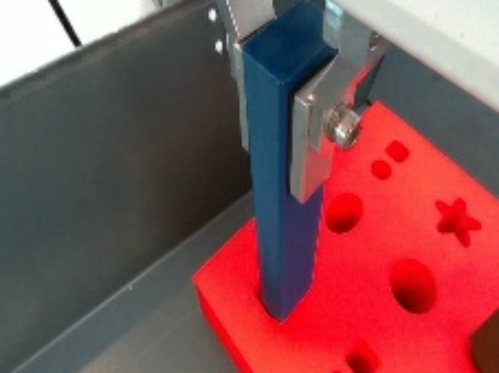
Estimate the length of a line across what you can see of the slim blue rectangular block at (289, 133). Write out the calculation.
True size ≈ 15.3 cm
Edge pixels: (289, 12), (289, 312)
Apparent size = 312 − 12 = 300 px
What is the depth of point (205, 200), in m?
0.331
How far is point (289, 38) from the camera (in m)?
0.120
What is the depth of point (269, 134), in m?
0.131
